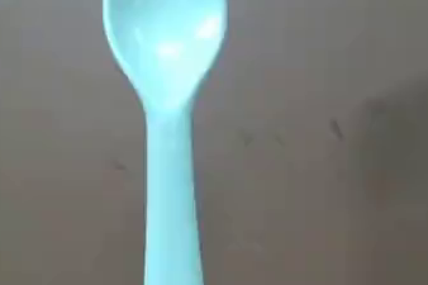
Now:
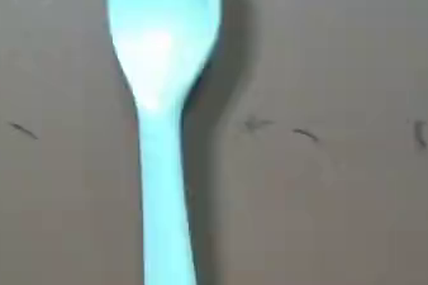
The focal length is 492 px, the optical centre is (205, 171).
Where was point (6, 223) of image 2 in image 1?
[102, 216]
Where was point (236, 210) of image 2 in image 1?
[238, 180]
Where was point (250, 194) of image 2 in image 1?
[244, 169]
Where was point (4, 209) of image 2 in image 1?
[100, 207]
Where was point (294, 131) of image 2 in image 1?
[262, 127]
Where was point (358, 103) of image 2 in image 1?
[293, 105]
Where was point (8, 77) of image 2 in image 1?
[96, 125]
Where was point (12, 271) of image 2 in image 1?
[108, 248]
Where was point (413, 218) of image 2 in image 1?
[337, 165]
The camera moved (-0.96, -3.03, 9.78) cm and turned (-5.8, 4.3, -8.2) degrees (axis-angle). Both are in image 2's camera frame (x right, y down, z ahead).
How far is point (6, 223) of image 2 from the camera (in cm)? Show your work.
In image 1: (102, 216)
Lens distortion: small
Without the rotation = (102, 216) rotated by (5.8, -4.3, 8.2) degrees = (61, 149)
Shift in y = 149 - 223 = -74 px
Pixels from centre = 149 - 171 = -22 px
Depth = (focal length × move down - pixels from centre × move ahead) / shift = (492 × (-3.03) - (-22) × 9.78) / (-74) = (-1490.76 - (-215.16)) / (-74) = -1275.6 / (-74) = 17.2 cm
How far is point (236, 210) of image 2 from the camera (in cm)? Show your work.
In image 1: (238, 180)
Lens distortion: small
Without the rotation = (238, 180) rotated by (5.8, -4.3, 8.2) degrees = (203, 132)
Shift in y = 132 - 210 = -78 px
Pixels from centre = 132 - 171 = -39 px
Depth = (focal length × move down - pixels from centre × move ahead) / shift = (492 × (-3.03) - (-39) × 9.78) / (-78) = (-1490.76 - (-381.42)) / (-78) = -1109.34 / (-78) = 14.2 cm
